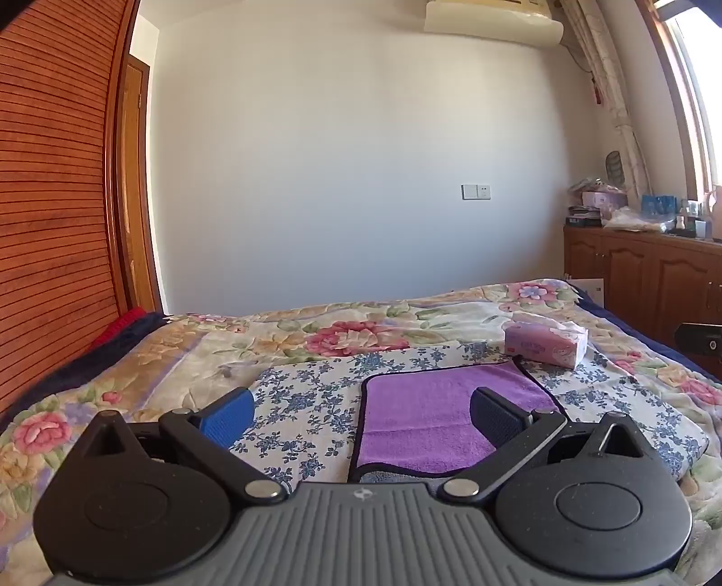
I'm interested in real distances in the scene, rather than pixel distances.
1. Could you work out the distance between point [312, 416] and point [173, 368]? Answer in a sentence.
The segment joining point [312, 416] and point [173, 368] has a length of 0.40 meters.
2. What is the distance between the camera and point [612, 167]? Answer in a sentence.
The distance from the camera to point [612, 167] is 1.55 meters.
3. Which is the closer of the two, point [380, 276] or point [173, 368]? Answer in a sentence.
Between point [380, 276] and point [173, 368], the one more in the foreground is point [173, 368].
4. Is distance camera to point [312, 416] smaller than 1 meter?
yes
5. Estimate depth: point [611, 300]. Answer in a sentence.
Point [611, 300] is at a depth of 1.37 meters.
